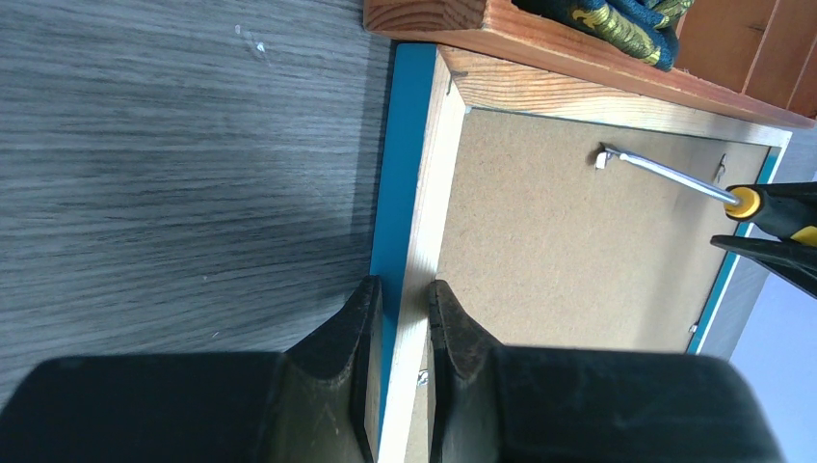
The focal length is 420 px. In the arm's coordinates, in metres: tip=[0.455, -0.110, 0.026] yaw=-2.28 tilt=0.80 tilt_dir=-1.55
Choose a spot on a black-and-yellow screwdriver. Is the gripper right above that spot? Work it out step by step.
Black-and-yellow screwdriver: pixel (784, 216)
Spot straight below the gripper: (401, 284)
Error right in the picture: about 0.222 m
Error up in the picture: about -0.004 m
Picture right, in the arm's axes = (cos(yaw), sin(yaw)) = (cos(-2.28), sin(-2.28)) = (-0.651, -0.759)
Picture up, in the arm's axes = (-sin(yaw), cos(yaw)) = (0.759, -0.651)
Move = error right * picture right + error up * picture up = 0.222 * (-0.651, -0.759) + (-0.004) * (0.759, -0.651) = (-0.148, -0.166) m
New position = tip + move = (0.455, -0.110) + (-0.148, -0.166) = (0.307, -0.276) m
Length of the move = sqrt((-0.148)^2 + (-0.166)^2) = 0.222 m
Lined up (within 0.02 m)? 0.222 >= 0.02, so no
